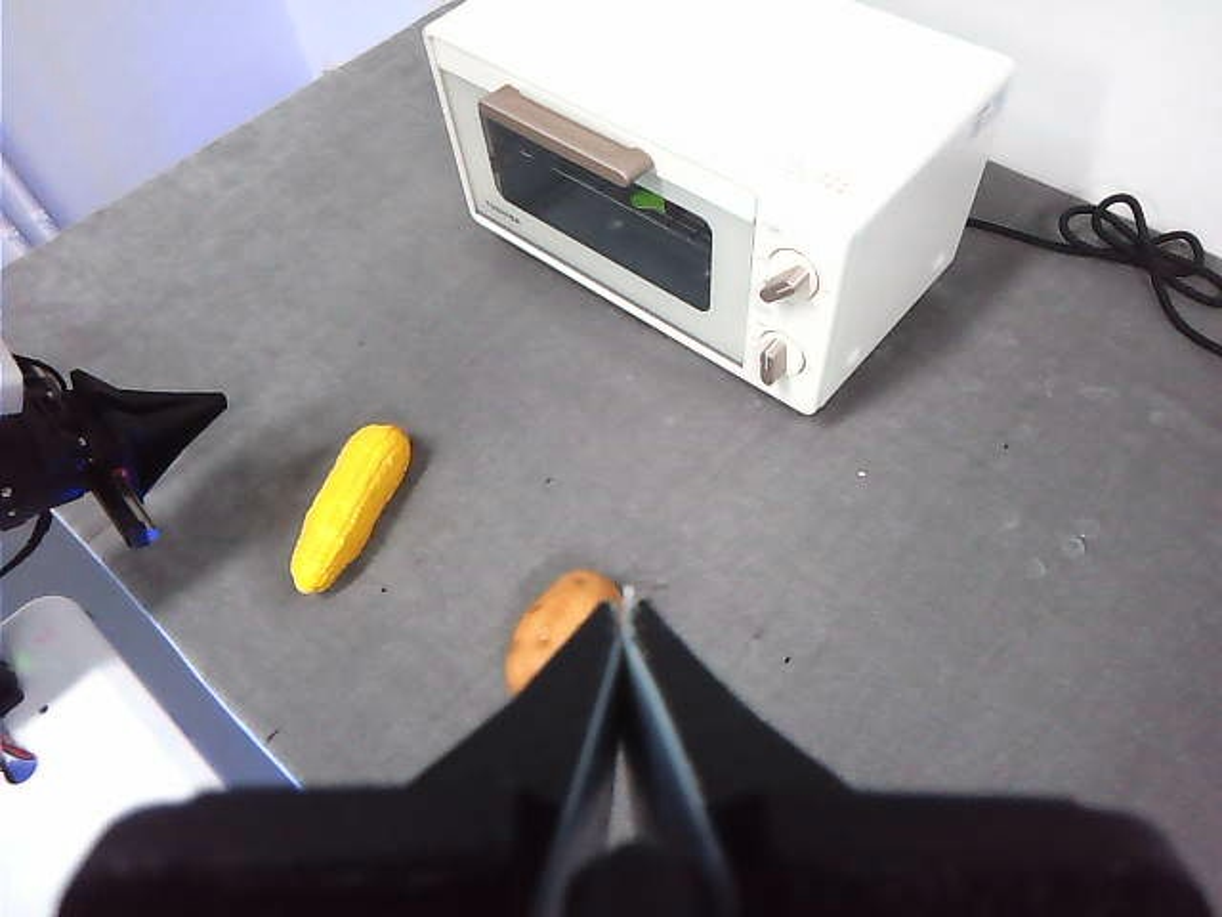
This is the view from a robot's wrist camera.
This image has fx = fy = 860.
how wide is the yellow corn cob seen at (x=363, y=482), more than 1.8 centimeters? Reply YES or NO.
YES
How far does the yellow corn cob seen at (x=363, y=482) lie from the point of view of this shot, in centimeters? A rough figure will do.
60 centimeters
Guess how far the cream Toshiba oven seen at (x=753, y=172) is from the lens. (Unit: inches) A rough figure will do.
20 inches
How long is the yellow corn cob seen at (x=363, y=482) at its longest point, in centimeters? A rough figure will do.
13 centimeters
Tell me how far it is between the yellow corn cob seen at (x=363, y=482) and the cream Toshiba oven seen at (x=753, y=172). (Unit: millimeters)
331 millimeters
